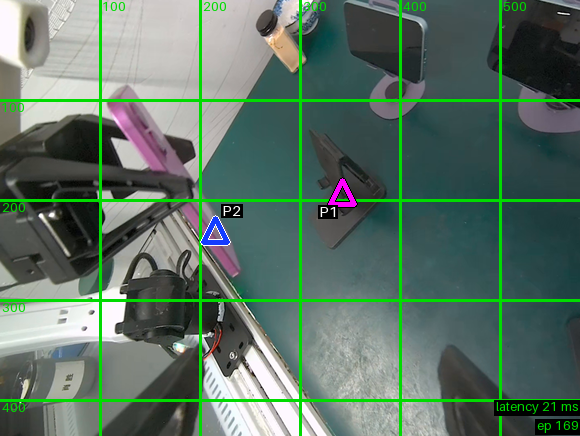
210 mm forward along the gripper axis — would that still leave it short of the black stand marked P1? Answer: Yes.
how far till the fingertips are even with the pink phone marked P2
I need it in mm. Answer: It's 117 mm.
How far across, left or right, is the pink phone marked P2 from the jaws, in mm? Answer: Roughly 77 mm left.
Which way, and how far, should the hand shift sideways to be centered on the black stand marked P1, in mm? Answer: It comes to 32 mm right.
